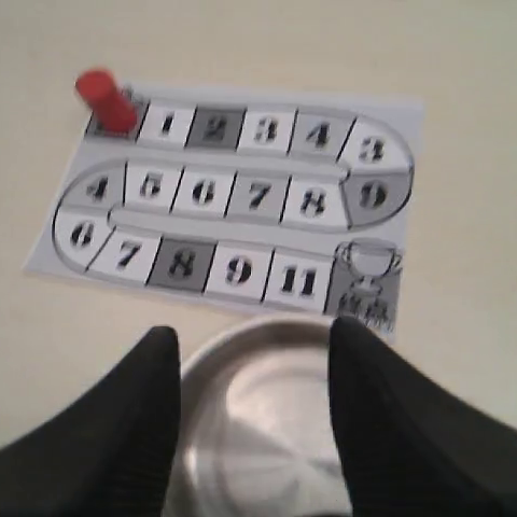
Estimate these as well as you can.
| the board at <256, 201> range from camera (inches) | 17.0 |
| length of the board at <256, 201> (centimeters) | 29.5 |
